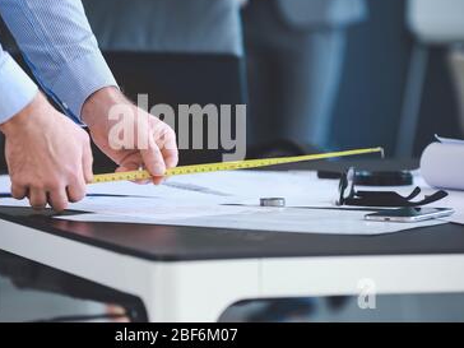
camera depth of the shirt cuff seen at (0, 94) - 2.68 m
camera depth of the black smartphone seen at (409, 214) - 2.61 m
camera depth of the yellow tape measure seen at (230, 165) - 2.87 m
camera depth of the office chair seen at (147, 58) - 4.14 m
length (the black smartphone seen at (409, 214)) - 0.12 m
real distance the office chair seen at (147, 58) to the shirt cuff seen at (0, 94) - 1.48 m
